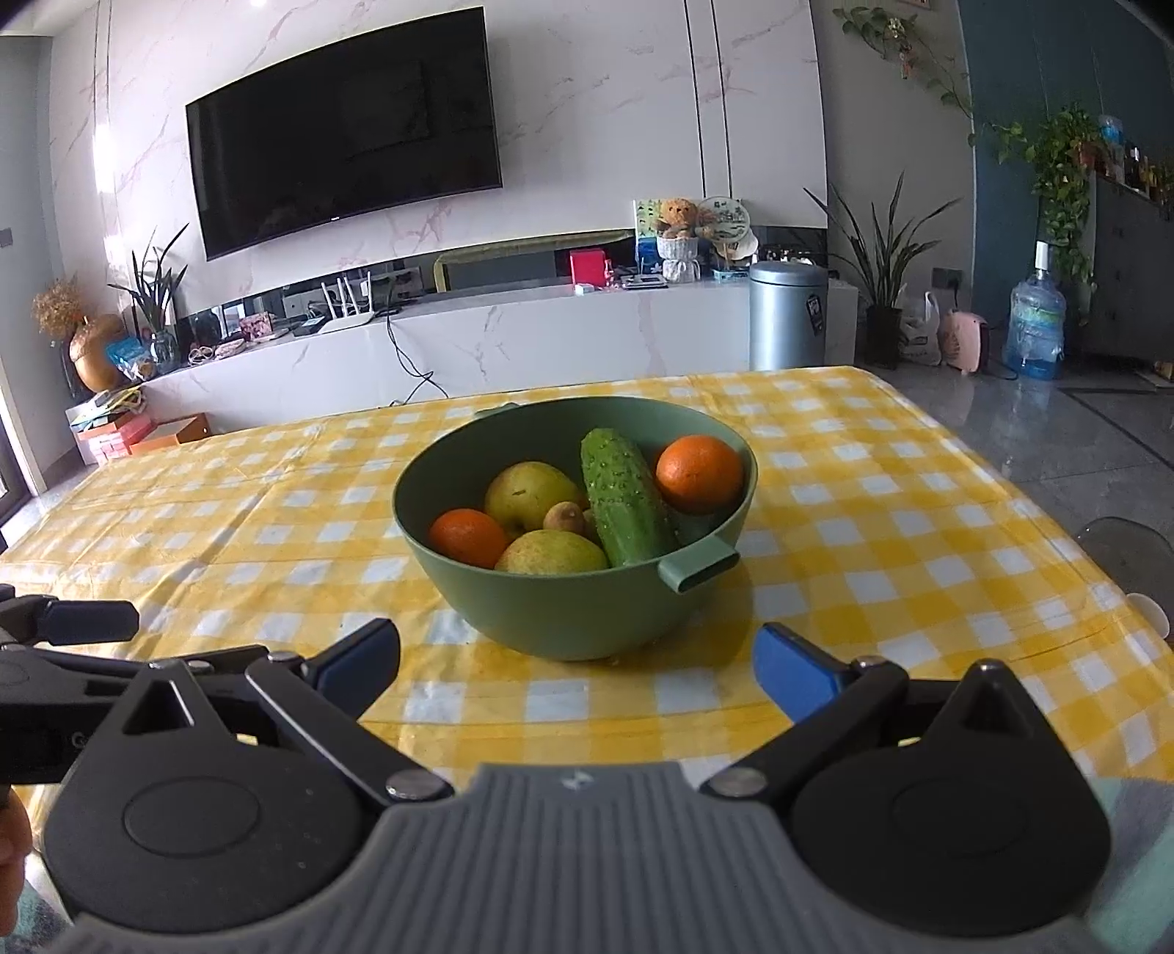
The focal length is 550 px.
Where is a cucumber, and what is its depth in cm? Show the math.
Position in the image: (624, 495)
Opposite edges: (591, 508), (653, 482)
Size in pixels = √((653 − 591)² + (508 − 482)²) = 67 px
Physical size ≈ 3.5 cm
Depth = focal length × physical size / size in pixels = 550 × 3.5 / 67 = 28.7 cm
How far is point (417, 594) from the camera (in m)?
0.336
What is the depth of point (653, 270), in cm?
183.4
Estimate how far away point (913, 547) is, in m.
0.319
